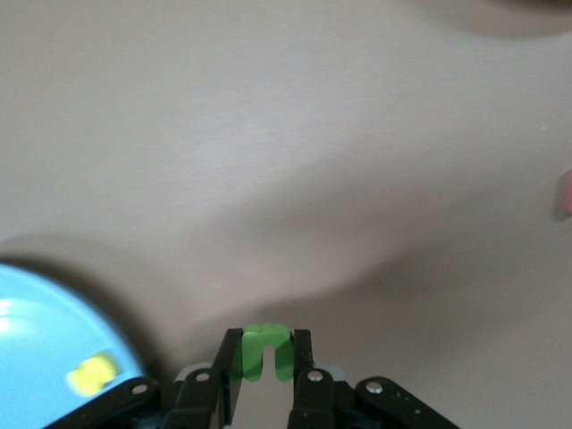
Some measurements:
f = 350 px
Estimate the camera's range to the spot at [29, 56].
7.5 in.

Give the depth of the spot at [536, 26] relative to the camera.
7.0 in.

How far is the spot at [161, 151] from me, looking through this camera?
7.7 in.

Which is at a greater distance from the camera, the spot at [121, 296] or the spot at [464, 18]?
The spot at [121, 296].

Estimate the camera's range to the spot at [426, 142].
7.4 in.

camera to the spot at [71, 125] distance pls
7.7 in.

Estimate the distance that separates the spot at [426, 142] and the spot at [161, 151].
5.8 in.

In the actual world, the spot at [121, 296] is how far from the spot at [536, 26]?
10.7 in.

